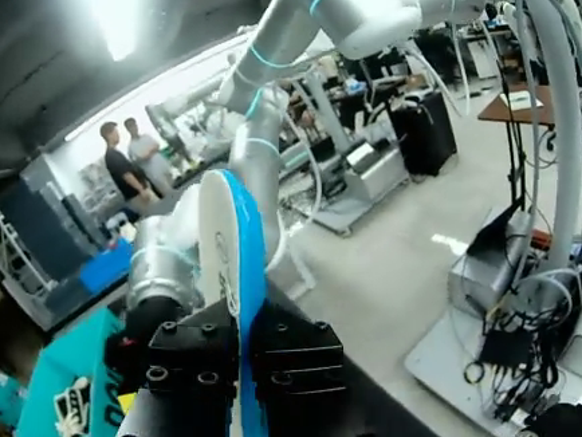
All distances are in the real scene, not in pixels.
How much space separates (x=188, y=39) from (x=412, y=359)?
190.55 inches

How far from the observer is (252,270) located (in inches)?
3.99

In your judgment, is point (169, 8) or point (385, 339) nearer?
point (385, 339)

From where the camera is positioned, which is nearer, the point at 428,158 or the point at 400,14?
the point at 400,14

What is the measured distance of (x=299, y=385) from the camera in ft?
0.234

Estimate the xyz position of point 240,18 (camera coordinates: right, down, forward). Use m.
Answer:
(-0.724, -3.398, 3.890)

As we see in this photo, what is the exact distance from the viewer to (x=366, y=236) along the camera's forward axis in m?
1.814

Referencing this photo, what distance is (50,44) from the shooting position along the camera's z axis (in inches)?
69.27

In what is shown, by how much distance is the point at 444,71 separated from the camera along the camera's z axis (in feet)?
10.142

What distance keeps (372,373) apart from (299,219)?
1519 mm

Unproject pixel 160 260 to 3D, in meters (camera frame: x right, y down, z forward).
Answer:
(-0.180, 0.062, 0.363)

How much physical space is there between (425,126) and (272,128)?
173.2 centimetres

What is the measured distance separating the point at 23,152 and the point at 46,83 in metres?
1.340

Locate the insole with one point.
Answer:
[234,258]

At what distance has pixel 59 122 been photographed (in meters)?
3.225

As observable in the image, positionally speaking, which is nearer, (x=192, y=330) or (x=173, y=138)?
(x=192, y=330)

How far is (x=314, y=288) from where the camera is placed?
1649 millimetres

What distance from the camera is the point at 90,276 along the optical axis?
122.0 centimetres
